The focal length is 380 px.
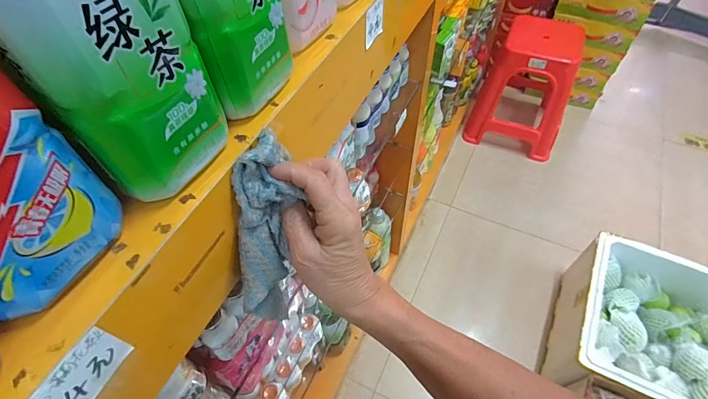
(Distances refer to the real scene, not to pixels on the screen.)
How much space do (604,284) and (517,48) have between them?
3.172 feet

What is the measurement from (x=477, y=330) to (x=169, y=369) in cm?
124.5

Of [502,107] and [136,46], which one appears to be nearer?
[136,46]

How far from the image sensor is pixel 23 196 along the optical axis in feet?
0.619

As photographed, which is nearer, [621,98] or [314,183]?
[314,183]

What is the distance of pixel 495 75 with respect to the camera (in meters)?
1.696

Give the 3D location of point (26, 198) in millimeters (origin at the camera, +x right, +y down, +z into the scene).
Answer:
(-162, 0, 190)

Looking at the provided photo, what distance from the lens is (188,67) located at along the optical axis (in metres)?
0.235

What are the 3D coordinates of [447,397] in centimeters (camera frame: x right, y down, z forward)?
(7.9, 16.6, 31.5)

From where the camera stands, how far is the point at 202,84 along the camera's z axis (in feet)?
0.815

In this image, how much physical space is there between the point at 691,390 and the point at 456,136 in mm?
1274

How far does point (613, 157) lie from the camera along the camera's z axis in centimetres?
174.3

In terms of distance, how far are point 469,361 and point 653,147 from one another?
2023mm

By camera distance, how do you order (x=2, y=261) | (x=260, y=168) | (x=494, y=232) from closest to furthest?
(x=2, y=261), (x=260, y=168), (x=494, y=232)

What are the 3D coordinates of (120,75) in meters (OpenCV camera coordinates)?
(-0.121, -0.064, 0.200)

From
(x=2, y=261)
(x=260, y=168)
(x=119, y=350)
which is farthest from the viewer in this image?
(x=260, y=168)

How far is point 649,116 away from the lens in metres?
1.973

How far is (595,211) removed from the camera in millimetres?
1614

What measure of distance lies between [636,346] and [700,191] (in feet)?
3.451

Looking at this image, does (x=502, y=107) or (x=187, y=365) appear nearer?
(x=187, y=365)

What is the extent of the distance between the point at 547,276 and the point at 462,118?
88.3cm

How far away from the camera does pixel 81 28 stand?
17.6 cm

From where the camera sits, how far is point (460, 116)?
1.935 metres
